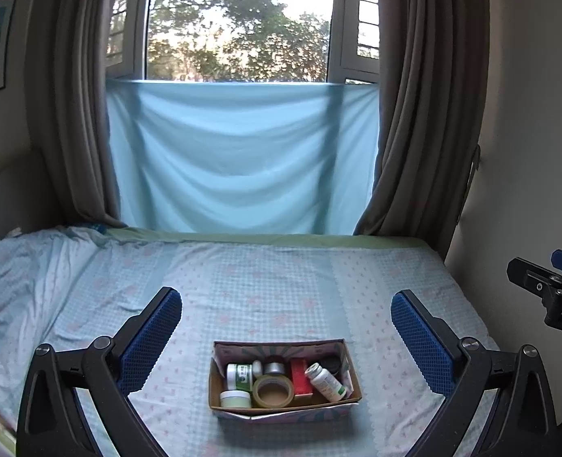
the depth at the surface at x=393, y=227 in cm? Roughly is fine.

108 cm

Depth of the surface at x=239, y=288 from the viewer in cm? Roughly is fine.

81 cm

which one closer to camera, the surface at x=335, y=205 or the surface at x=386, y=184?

the surface at x=386, y=184

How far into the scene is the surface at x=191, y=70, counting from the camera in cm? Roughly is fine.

90 cm

